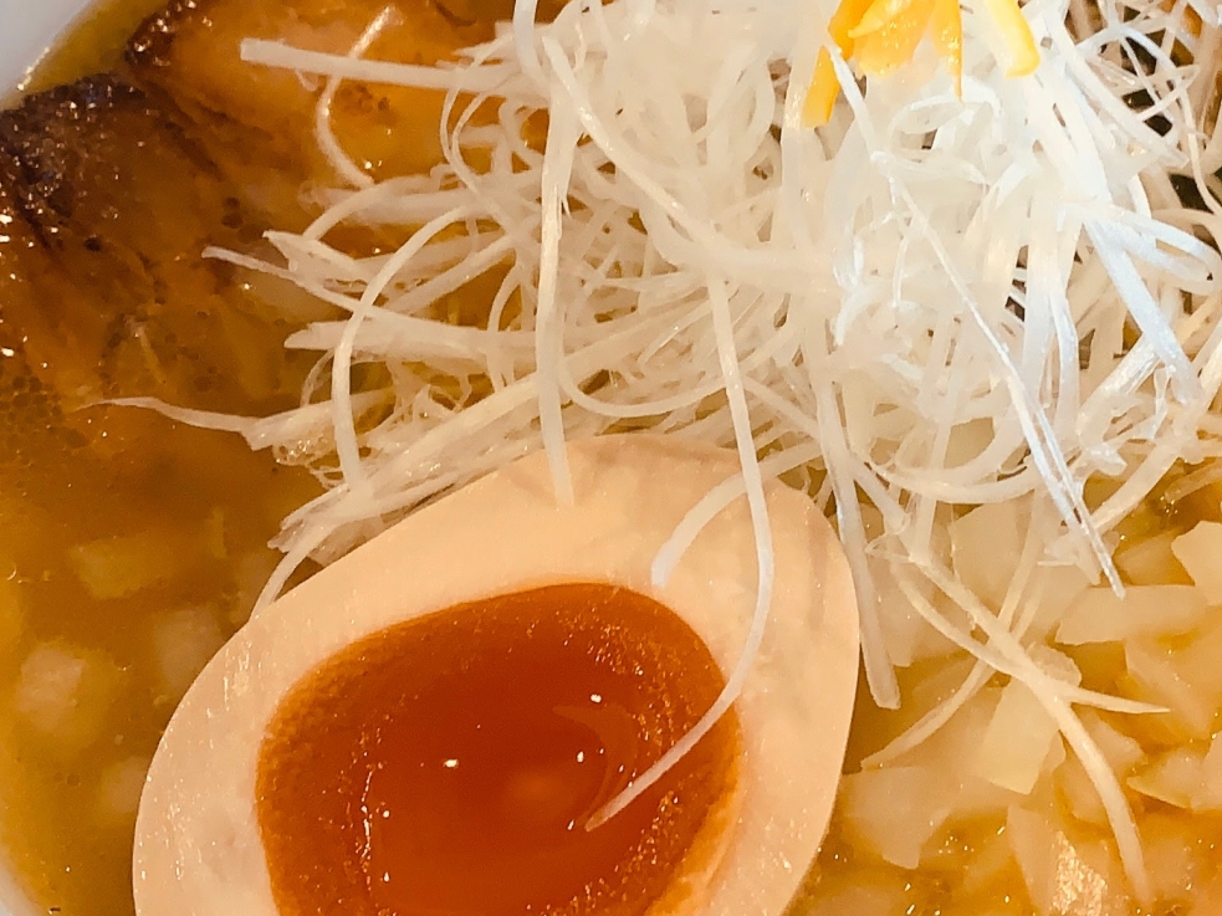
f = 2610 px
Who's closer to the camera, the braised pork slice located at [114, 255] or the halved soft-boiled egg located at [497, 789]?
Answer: the halved soft-boiled egg
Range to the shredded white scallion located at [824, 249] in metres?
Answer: 0.185 meters
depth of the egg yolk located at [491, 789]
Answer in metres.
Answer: 0.172 meters
